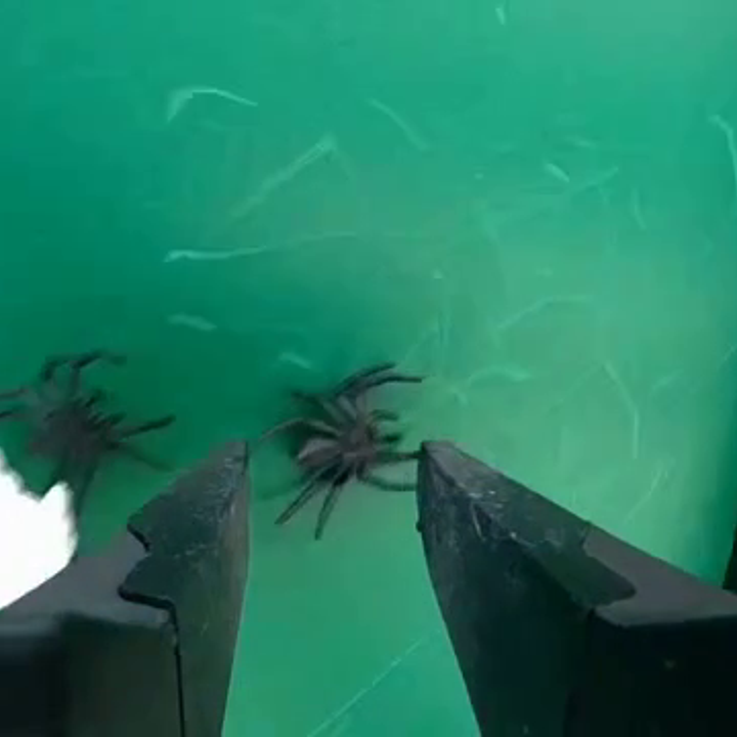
* **end effector to the black spider at (x=347, y=447) axial:** 1.5cm.
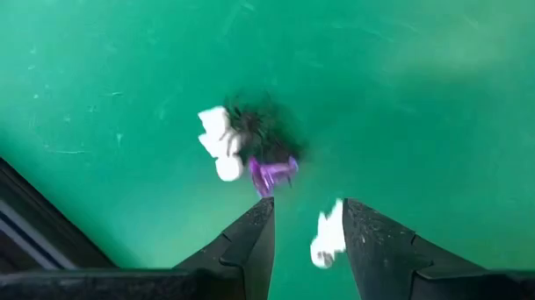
* **end effector to the small translucent purple witch-hat trinket at (x=268, y=174) axial:** 3.4cm.
